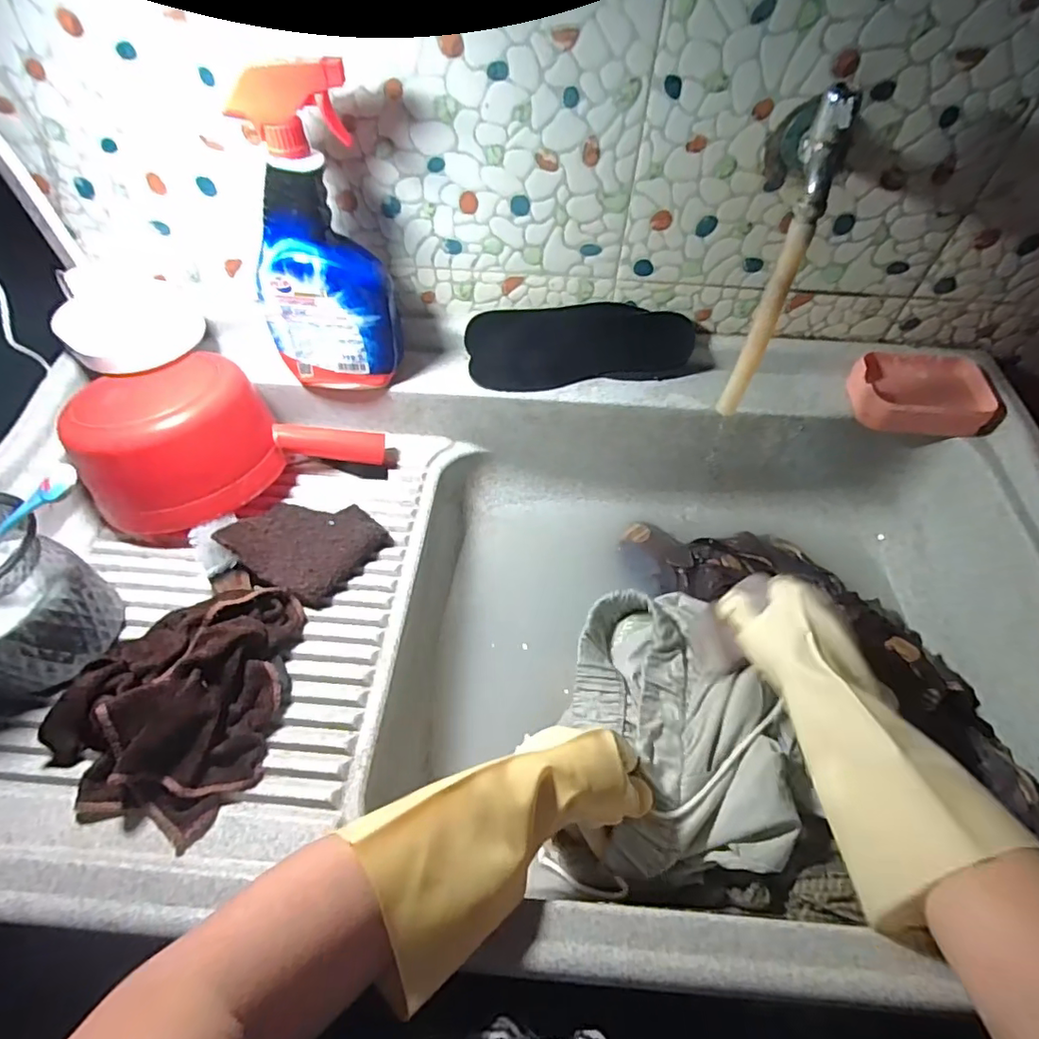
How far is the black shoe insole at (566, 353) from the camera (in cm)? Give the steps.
Opposite edges: (466, 353), (697, 336)
True span ≈ 25.2 cm
Apparent span = √((697 - 466)² + (353 - 336)²) = 232 px
Focal length ≈ 550 px
Depth = focal length × true span / apparent span = 550 × 25.2 / 232 = 59.7 cm
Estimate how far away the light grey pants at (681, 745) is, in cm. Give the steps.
Opposite edges: (679, 592), (679, 889)
True span ≈ 27.6 cm
Apparent span = 889 - 592 = 297 px
Depth = focal length × true span / apparent span = 550 × 27.6 / 297 = 51.1 cm
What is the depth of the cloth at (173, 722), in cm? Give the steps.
Opposite edges: (76, 817), (299, 599)
True span ≈ 23.4 cm
Apparent span = √((299 - 76)² + (817 - 599)²) = 312 px
Depth = focal length × true span / apparent span = 550 × 23.4 / 312 = 41.2 cm
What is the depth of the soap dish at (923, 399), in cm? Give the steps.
Opposite edges: (846, 396), (1000, 402)
True span ≈ 16.2 cm
Apparent span = √((1000 - 846)² + (402 - 396)²) = 154 px
Depth = focal length × true span / apparent span = 550 × 16.2 / 154 = 57.9 cm
